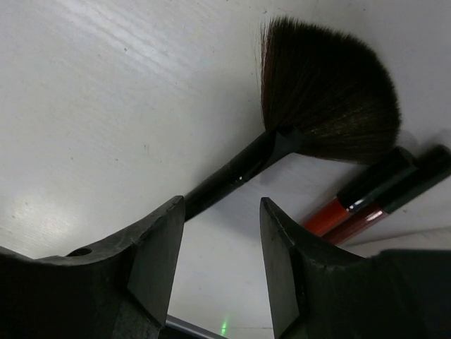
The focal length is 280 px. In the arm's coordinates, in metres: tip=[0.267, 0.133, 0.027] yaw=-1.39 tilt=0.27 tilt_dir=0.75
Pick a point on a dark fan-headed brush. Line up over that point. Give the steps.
Dark fan-headed brush: at (329, 102)
Going straight down, the gripper lands at: (222, 197)
Gap right in the image ≈ 0.046 m
Gap up in the image ≈ 0.058 m
Image right, in the arm's axes = (cos(yaw), sin(yaw)) = (cos(-1.39), sin(-1.39)) = (0.180, -0.984)
Image up, in the arm's axes = (-sin(yaw), cos(yaw)) = (0.984, 0.180)
Move = gap right · image right + gap up · image up = 0.046 · (0.180, -0.984) + 0.058 · (0.984, 0.180) = (0.065, -0.035) m
Goal = tip + move = (0.267, 0.133) + (0.065, -0.035) = (0.332, 0.098) m
Length of the move = √(0.065² + (-0.035)²) = 0.074 m
Lined up already (within 0.02 m)? 0.074 ≥ 0.02, so no
